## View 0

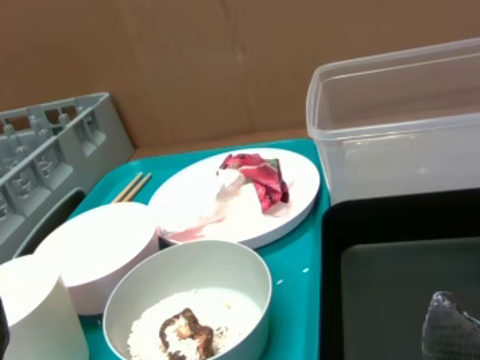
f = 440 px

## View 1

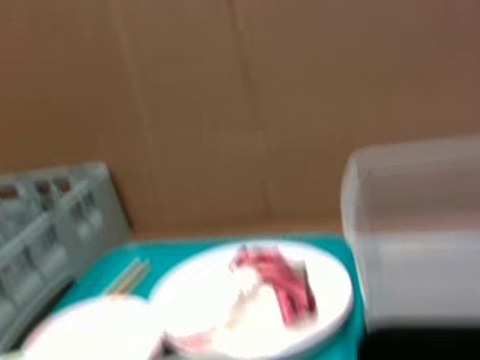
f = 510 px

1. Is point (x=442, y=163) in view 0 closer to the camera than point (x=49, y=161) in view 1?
yes
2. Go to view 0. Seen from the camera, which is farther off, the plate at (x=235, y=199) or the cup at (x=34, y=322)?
the plate
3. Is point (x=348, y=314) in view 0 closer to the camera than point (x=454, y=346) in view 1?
yes
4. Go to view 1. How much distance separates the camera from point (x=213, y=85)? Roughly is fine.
0.62 m
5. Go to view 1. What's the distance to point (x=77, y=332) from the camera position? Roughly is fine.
0.44 m
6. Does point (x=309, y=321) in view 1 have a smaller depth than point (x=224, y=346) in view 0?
no
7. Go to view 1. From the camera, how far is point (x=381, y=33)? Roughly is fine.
0.56 m
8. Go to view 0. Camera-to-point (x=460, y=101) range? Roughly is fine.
0.49 m
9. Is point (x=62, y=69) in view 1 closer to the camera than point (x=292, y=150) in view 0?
no
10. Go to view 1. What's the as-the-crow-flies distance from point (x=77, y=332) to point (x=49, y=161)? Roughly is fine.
0.36 m
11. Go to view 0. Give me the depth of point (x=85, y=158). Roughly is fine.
0.58 m
